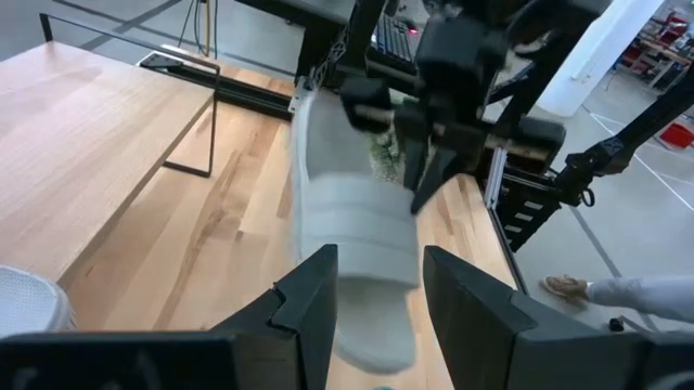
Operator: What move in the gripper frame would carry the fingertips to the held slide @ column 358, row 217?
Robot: Left by 0.005m, down by 0.045m and forward by 0.138m.
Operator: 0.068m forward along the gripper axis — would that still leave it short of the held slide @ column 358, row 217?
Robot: Yes.
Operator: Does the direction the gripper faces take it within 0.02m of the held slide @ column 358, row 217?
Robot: No.
